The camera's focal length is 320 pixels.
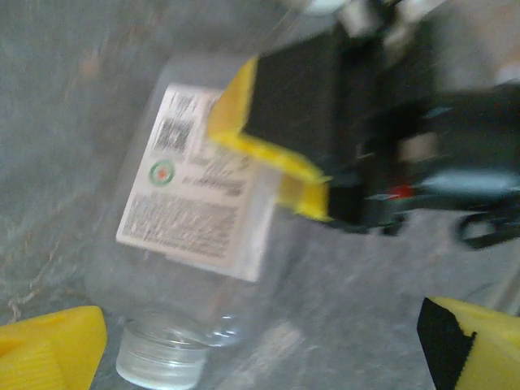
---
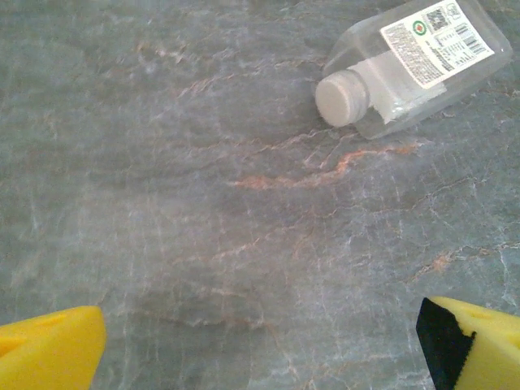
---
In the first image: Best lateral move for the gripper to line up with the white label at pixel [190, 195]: left.
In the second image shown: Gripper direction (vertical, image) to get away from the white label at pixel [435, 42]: down.
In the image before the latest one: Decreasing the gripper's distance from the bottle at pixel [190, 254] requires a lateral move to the left.
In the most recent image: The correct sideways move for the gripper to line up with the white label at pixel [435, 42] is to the right.
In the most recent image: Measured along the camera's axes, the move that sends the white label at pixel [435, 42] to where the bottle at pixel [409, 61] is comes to 2.7 cm left, 2.0 cm down and 1.1 cm back.
